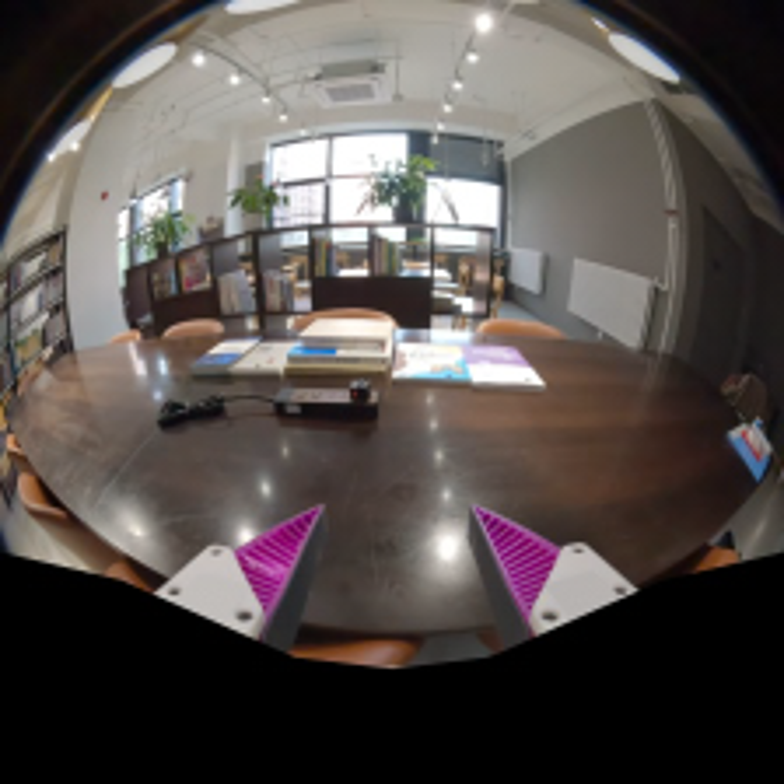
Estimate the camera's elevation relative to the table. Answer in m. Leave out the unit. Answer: 0.338
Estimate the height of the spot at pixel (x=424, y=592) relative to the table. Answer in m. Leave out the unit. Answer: 0.000
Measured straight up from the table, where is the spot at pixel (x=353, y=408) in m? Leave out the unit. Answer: 0.016
